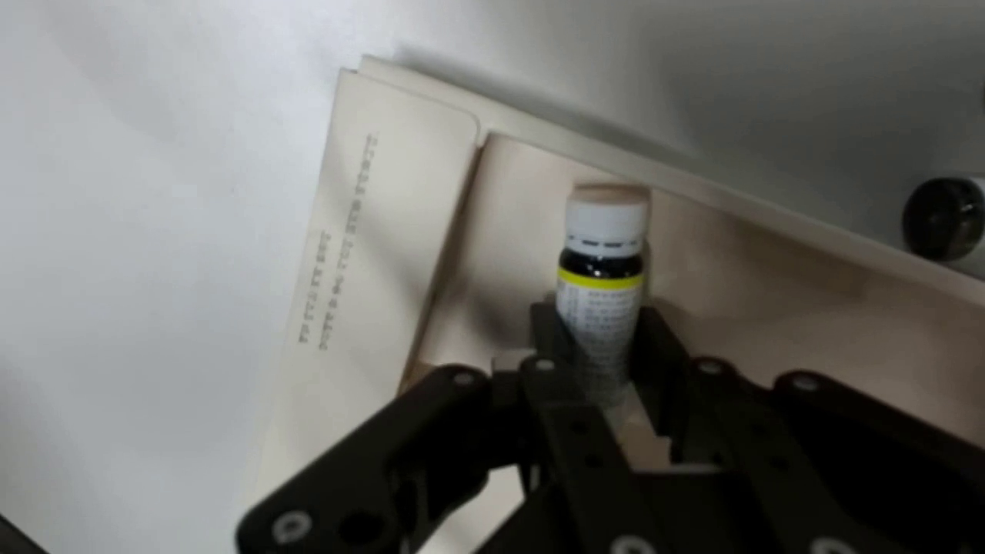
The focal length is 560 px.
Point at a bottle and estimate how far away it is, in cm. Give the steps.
Location: (600, 303)
Edges: (556, 290), (641, 298)
Apparent span = √((641 - 556)² + (298 - 290)²) = 85 px
Actual span ≈ 2.3 cm
Depth = focal length · actual span / apparent span = 560 · 2.3 / 85 = 15.2 cm
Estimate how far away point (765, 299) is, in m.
0.181
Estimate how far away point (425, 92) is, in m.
0.135
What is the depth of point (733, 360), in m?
0.189
